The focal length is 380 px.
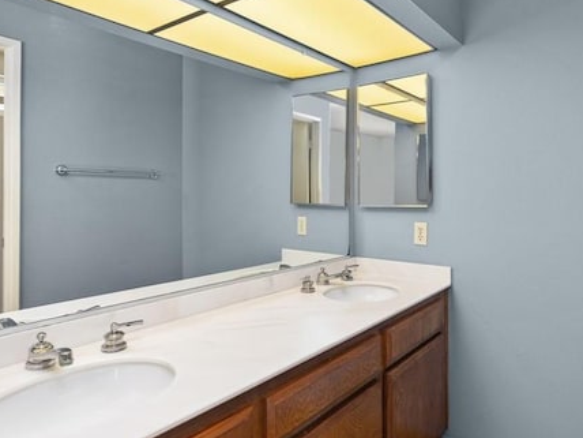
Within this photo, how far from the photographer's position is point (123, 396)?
1.11m

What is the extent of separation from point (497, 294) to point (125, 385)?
1.58 meters

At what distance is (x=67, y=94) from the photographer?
118 cm

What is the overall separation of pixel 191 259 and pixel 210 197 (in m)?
0.24

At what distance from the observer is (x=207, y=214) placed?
151 centimetres

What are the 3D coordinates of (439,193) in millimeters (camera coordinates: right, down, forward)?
(782, -137, 1932)

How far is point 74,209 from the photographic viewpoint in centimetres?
120

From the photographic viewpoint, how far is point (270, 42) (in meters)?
1.78

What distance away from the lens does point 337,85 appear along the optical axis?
2165 mm

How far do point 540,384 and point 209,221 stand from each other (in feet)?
5.37

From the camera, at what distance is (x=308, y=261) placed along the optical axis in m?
2.04

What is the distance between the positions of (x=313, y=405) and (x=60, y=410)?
65 cm

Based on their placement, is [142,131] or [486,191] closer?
[142,131]

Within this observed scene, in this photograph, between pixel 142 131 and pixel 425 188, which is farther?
pixel 425 188

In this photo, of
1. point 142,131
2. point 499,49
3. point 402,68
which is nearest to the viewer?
point 142,131

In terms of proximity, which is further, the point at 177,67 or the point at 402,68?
the point at 402,68

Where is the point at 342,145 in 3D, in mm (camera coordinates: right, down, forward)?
(307, -429, 2200)

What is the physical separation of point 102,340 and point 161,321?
19 centimetres

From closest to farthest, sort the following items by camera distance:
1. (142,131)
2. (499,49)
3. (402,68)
(142,131) → (499,49) → (402,68)

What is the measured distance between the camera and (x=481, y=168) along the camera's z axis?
1793 millimetres

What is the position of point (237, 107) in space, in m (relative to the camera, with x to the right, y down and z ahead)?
(-0.22, -0.49, 1.70)

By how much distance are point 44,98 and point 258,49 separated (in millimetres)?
958

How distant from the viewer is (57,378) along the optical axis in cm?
106
